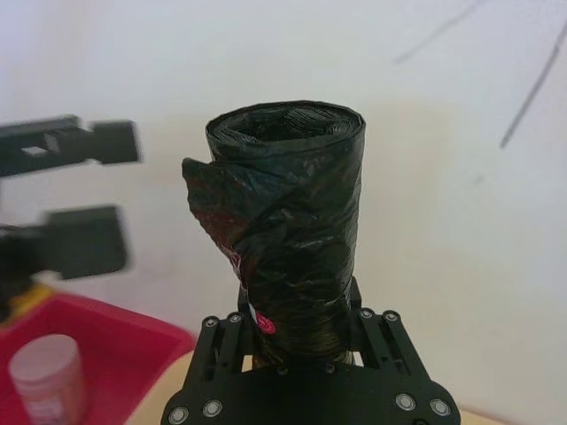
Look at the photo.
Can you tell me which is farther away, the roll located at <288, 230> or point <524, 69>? point <524, 69>
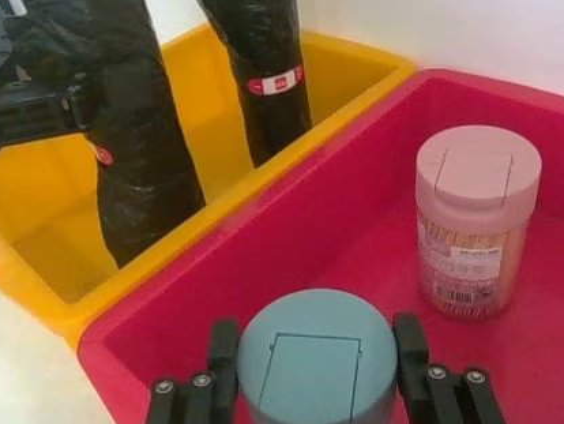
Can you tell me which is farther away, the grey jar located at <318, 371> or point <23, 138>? point <23, 138>
